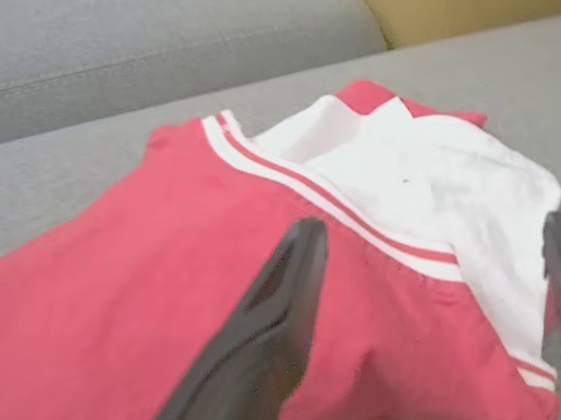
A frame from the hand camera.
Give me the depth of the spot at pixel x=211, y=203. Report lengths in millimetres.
204 mm.
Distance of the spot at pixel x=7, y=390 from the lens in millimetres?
168 mm.
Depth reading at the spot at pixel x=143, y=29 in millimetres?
511 mm.
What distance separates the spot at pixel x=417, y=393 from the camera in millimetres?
152 mm.
